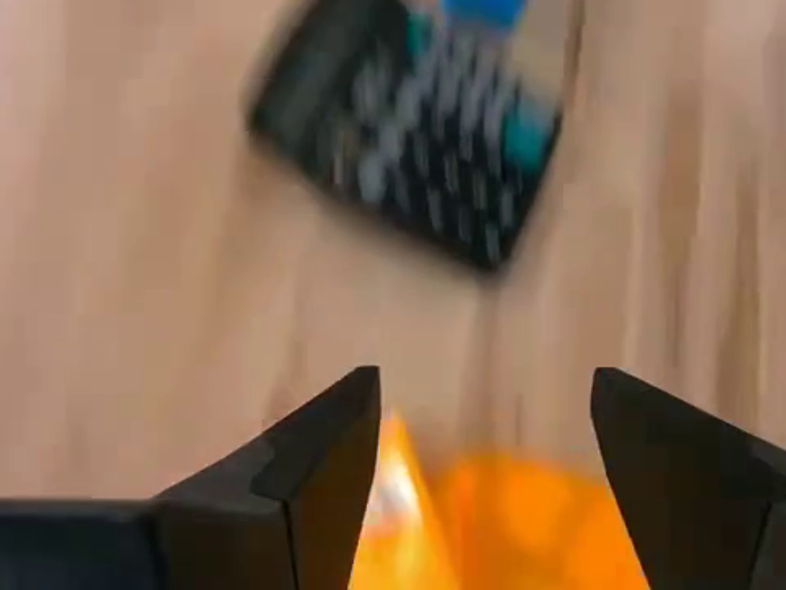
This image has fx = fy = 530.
How far is it from the fingertips to the cloth seen at (480, 525), in cm? Number only. -> 15.2
